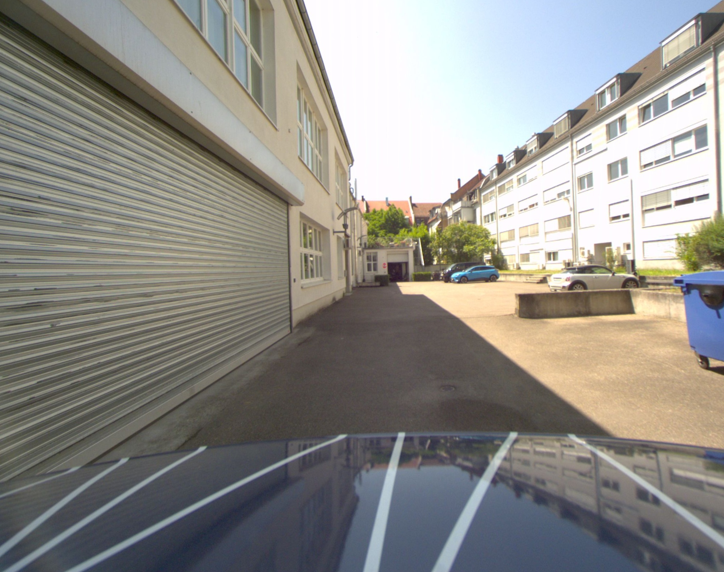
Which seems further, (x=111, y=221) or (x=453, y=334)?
(x=453, y=334)

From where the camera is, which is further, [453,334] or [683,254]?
[683,254]

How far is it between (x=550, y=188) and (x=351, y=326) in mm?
30010

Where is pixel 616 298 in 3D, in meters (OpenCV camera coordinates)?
(6.81, 0.36, 8.11)

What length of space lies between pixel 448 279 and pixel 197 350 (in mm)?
28722

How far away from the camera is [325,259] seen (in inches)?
559

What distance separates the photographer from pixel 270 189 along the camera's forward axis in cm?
637

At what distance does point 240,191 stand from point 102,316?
316 centimetres

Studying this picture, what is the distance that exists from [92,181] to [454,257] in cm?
4368

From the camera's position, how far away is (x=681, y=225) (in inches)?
683

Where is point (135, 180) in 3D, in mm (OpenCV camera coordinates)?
(-2205, -1052, 3535)

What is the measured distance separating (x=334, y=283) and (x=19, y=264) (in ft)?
40.3

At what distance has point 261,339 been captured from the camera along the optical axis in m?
6.71

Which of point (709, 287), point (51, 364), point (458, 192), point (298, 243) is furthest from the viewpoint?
point (458, 192)

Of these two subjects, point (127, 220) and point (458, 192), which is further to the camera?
point (458, 192)

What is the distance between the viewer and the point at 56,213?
2777 mm

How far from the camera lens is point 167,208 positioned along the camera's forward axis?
4.03m

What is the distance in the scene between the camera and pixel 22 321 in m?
2.60

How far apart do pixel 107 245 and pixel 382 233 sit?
61.5m

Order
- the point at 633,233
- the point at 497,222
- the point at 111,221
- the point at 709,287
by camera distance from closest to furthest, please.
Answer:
the point at 111,221 < the point at 709,287 < the point at 633,233 < the point at 497,222

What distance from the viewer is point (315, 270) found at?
1258 cm

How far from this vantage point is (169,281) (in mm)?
4046

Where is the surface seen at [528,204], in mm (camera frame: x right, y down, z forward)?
(18667, -9085, 34499)
